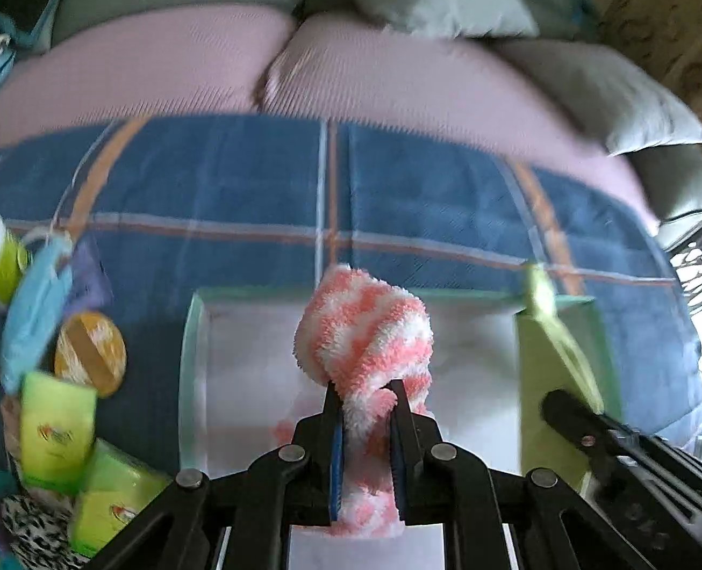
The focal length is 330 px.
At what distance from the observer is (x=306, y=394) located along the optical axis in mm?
176

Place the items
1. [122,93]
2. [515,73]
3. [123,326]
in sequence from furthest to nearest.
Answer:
[515,73], [122,93], [123,326]

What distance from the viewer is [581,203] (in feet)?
1.086

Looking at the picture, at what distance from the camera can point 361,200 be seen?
0.252 meters

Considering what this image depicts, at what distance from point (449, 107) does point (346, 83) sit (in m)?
0.135

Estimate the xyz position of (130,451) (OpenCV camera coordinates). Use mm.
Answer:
(-128, 92, 140)

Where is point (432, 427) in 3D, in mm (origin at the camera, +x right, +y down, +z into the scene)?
(24, 43, 90)

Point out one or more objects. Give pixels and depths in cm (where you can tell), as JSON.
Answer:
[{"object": "green cloth", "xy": [550, 344], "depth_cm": 15.7}, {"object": "blue plaid blanket", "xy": [234, 188], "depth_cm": 23.7}, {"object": "pink sofa", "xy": [158, 64], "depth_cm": 34.0}, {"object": "white tray", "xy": [191, 360], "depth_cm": 15.4}, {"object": "spotted fabric", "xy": [41, 543]}, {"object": "pink-and-white fuzzy sock", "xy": [365, 333], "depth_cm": 11.9}]

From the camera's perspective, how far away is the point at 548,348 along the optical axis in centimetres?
15.7

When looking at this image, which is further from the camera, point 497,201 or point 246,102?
point 246,102

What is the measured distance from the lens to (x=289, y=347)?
7.34 inches

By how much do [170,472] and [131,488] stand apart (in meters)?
0.032

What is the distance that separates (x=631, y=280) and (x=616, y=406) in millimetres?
184

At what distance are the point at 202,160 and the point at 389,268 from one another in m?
0.181

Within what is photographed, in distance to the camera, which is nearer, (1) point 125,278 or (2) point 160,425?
(2) point 160,425

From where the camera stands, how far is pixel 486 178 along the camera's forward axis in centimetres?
30.8

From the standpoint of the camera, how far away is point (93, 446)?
0.394ft

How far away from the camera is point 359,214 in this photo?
245 millimetres
